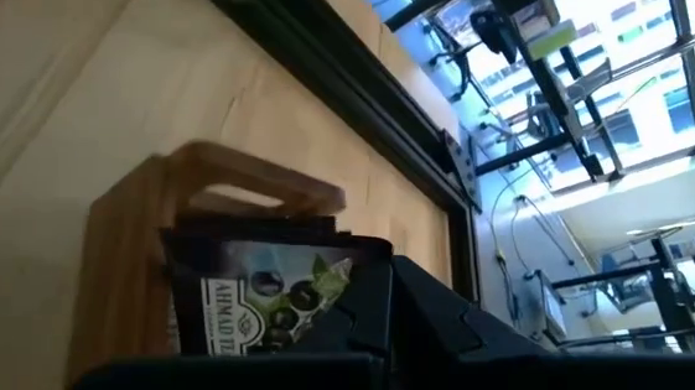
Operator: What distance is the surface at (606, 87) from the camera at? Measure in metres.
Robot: 3.507 m
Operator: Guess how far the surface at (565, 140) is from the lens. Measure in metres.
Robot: 2.616 m
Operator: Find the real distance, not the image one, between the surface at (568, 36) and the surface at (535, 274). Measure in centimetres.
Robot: 209.3 cm
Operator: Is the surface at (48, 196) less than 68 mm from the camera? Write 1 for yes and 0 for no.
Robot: 0
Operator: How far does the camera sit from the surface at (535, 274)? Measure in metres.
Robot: 3.322 m
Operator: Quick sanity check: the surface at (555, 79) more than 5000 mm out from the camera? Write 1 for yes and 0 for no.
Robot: 0
